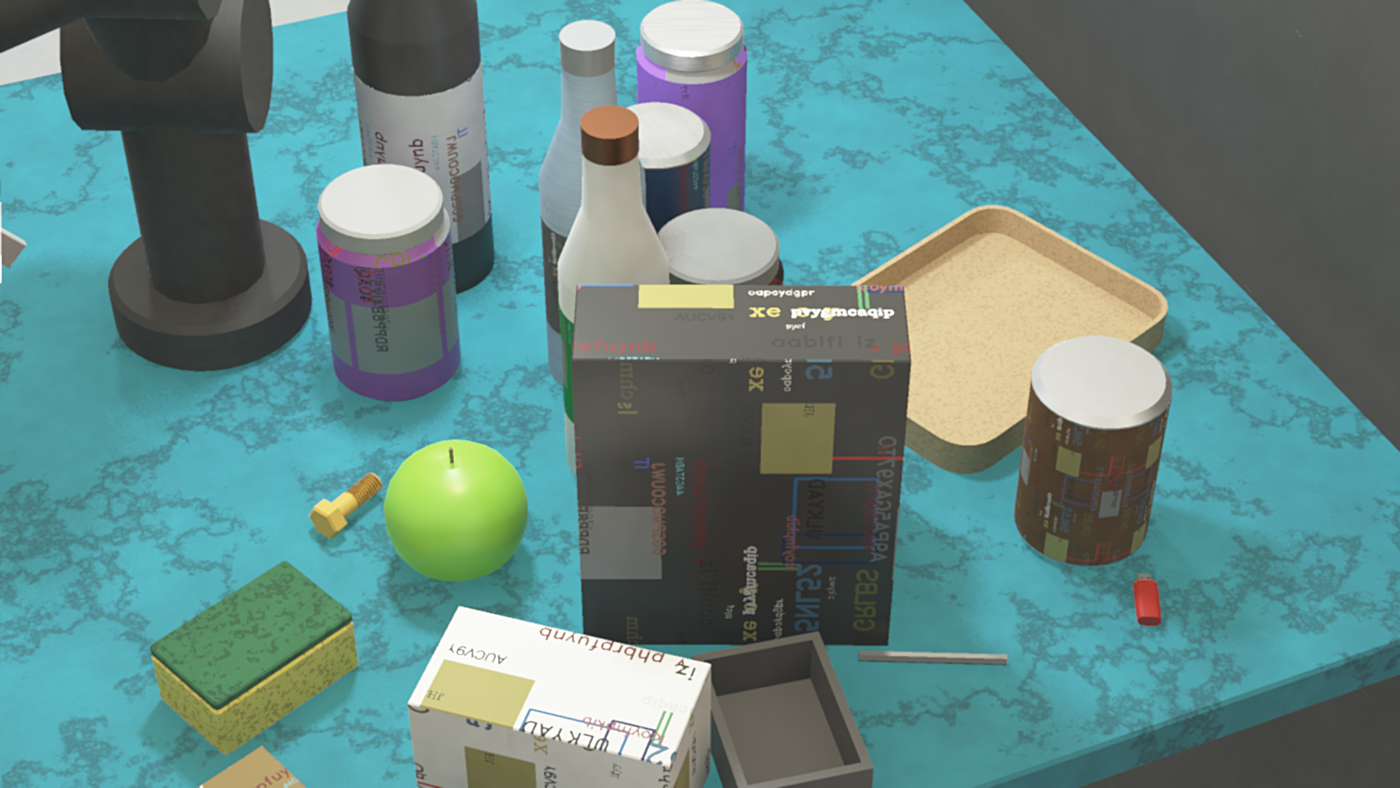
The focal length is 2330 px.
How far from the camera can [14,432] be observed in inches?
53.46

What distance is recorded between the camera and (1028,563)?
128.0cm

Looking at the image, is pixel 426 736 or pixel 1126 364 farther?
pixel 1126 364

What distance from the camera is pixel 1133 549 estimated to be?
1.28 meters

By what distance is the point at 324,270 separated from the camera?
133.1cm

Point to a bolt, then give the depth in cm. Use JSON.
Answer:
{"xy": [343, 506], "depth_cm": 129.2}

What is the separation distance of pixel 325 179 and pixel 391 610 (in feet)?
1.32

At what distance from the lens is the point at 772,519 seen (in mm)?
1171

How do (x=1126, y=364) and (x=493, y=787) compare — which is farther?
(x=1126, y=364)

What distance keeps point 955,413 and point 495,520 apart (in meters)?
0.30

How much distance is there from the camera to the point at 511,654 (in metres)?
1.12

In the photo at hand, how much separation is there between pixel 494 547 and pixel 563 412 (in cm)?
15.9

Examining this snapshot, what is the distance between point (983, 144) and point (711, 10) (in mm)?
242

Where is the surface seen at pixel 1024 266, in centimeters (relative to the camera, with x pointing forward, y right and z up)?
(147.5, 20.5, 8.1)

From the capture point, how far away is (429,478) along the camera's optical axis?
4.030 ft

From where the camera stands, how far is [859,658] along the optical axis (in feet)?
4.01

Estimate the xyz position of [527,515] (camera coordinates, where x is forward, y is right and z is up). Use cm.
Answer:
(125.9, -9.3, -6.6)
